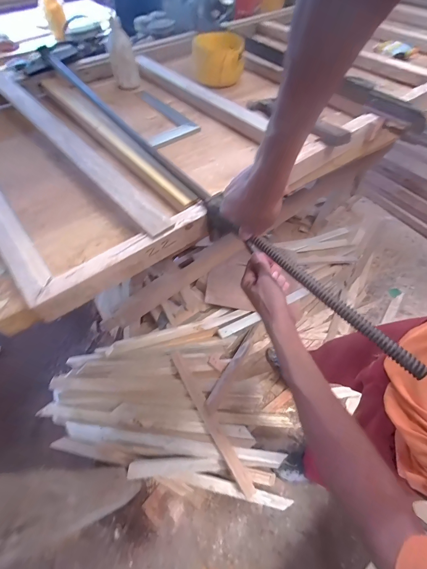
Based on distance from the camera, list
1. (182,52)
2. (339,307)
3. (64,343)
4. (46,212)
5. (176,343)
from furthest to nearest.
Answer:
(64,343), (176,343), (182,52), (46,212), (339,307)

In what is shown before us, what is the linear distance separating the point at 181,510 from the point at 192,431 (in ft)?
1.05

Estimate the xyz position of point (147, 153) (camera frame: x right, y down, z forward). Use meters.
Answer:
(-0.138, -0.276, 0.568)

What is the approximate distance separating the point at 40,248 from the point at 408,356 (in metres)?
0.59

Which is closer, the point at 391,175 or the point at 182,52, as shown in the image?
the point at 182,52

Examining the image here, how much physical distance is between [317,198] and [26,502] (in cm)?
201.8

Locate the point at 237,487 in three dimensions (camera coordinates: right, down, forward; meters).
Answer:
(0.091, 0.764, 1.014)

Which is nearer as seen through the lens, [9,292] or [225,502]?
[9,292]

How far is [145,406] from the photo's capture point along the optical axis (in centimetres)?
113.6

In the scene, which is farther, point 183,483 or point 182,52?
point 183,483

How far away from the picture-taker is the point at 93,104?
689 millimetres

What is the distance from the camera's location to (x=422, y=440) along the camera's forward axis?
36.6cm

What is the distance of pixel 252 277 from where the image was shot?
44.2 centimetres

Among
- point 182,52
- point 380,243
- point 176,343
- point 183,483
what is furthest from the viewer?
point 380,243

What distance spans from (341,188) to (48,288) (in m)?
1.99

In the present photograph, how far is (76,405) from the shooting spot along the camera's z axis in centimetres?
112.5

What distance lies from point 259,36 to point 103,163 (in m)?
1.09

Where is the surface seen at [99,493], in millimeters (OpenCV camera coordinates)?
(-280, 513, 662)

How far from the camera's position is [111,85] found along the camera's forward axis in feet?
2.89

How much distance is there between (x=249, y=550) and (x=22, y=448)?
1.10 metres

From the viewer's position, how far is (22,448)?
128.2 cm

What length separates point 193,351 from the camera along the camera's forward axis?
1339 mm

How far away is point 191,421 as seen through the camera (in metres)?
1.13
